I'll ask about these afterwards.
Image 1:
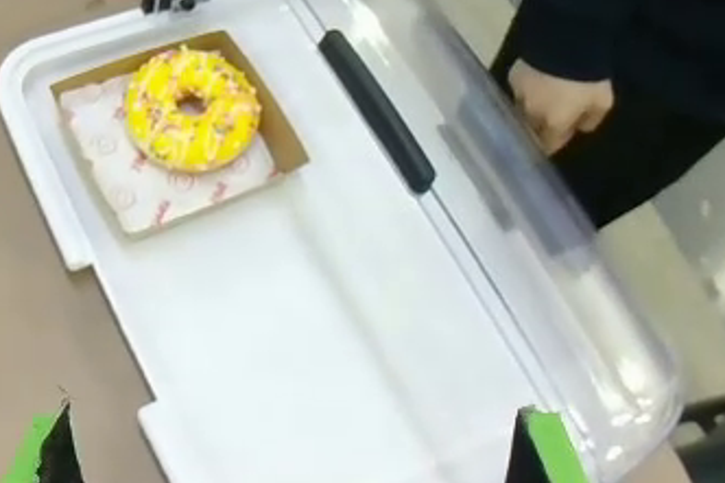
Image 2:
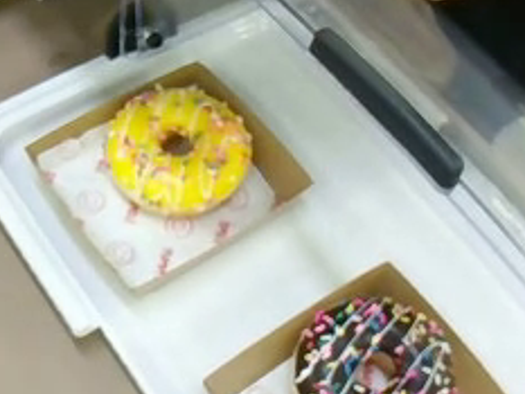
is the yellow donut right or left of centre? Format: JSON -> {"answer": "left"}
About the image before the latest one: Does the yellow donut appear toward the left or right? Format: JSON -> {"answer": "left"}
